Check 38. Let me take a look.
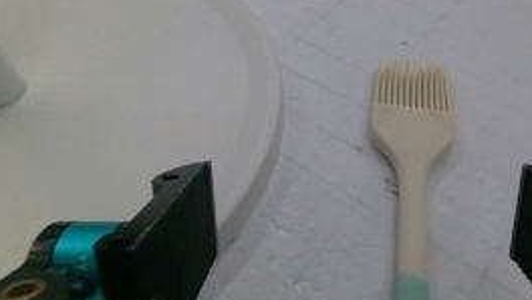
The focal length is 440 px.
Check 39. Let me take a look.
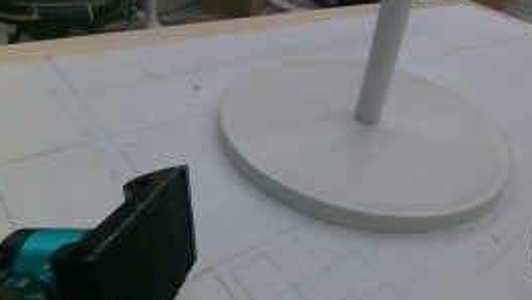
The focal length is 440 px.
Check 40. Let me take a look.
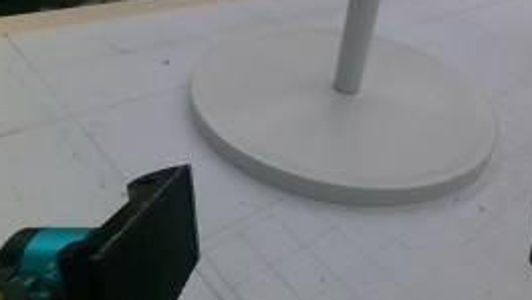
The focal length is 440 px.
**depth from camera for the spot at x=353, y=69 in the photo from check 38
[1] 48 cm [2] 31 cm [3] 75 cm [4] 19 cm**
4

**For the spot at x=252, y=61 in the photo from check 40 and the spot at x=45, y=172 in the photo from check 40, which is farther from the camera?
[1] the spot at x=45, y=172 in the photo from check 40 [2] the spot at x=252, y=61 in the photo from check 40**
2

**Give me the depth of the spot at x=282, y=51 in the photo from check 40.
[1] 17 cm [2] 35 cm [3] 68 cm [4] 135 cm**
2

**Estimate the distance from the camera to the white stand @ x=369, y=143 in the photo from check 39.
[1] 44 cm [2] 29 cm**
2

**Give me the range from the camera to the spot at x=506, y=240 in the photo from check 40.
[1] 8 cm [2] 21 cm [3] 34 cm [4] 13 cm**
2

